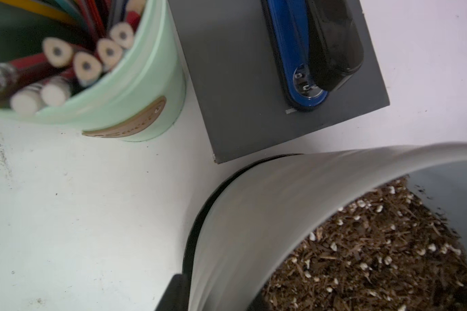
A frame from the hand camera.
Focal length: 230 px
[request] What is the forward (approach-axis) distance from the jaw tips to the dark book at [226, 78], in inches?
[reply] The dark book at [226, 78]: 5.8in.
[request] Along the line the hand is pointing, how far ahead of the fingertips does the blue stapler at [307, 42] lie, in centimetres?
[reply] 12.8cm along the approach axis.
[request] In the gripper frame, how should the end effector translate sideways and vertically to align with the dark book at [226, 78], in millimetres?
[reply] The sideways and vertical offset from the gripper's axis to the dark book at [226, 78] is 11mm right and 54mm up.
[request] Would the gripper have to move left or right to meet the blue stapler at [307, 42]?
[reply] Right, judging by the image.
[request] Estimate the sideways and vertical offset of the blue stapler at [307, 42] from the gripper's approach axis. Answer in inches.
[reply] The sideways and vertical offset from the gripper's axis to the blue stapler at [307, 42] is 2.8in right and 3.2in up.
